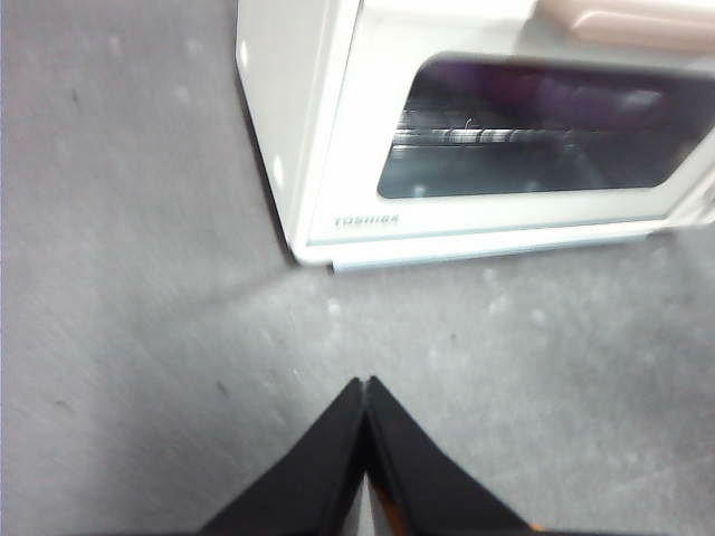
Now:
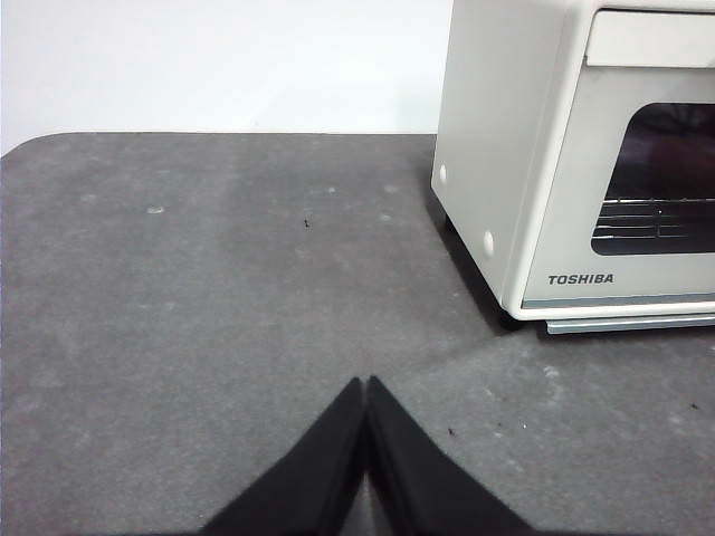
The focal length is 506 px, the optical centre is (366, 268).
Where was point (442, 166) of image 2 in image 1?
[244, 45]
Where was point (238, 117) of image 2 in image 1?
out of view
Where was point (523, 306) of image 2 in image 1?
[308, 245]
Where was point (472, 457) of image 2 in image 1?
[236, 412]
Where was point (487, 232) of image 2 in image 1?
[277, 158]
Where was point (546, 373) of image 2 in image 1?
[328, 308]
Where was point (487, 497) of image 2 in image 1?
on the gripper
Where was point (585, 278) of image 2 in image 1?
[372, 219]
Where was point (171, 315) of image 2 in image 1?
out of view
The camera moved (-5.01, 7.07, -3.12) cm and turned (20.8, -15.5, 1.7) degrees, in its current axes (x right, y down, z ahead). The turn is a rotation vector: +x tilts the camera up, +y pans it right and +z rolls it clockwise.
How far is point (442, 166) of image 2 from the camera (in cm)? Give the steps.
In image 1: (244, 45)
Lens distortion: small
Without the rotation = (244, 45) rotated by (-20.8, 15.5, -1.7) degrees = (385, 247)
Disparity in y = 247 - 166 = 81 px
Pixels from centre = 247 - 268 = -21 px
Depth = (focal length * move down - pixels from centre * move ahead) / disparity = (506 * 7.07 - (-21) * (-3.12)) / 81 = (3577.42 - 65.52) / 81 = 3511.9 / 81 = 43.4 cm
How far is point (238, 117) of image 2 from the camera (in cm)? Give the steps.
In image 1: out of view, so can't triangulate
Estimated depth ≈ 66.9 cm
